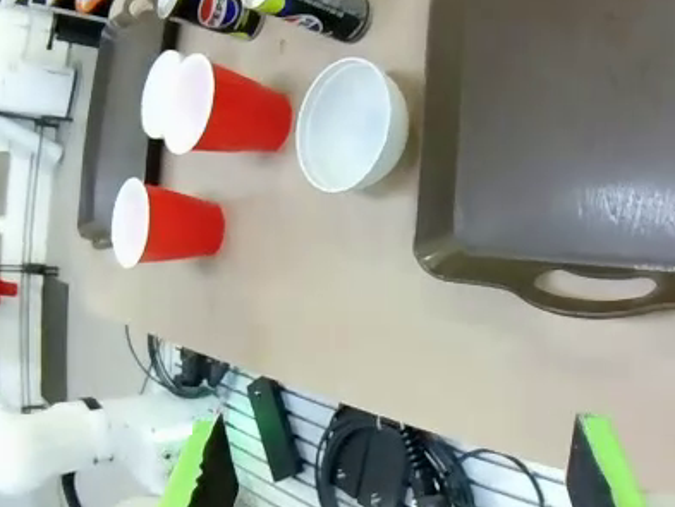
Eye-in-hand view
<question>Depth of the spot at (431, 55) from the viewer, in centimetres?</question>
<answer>About 46.3 cm.</answer>
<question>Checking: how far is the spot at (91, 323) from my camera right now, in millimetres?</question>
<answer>Estimated at 3530 mm.</answer>
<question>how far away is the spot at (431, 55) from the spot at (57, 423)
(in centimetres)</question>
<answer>I get 74.9 cm.</answer>
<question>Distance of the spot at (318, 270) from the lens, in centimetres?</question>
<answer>I'd estimate 59.2 cm.</answer>
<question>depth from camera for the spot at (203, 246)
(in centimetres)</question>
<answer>Somewhere near 70.9 cm.</answer>
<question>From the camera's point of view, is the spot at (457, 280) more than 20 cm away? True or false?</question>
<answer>True.</answer>
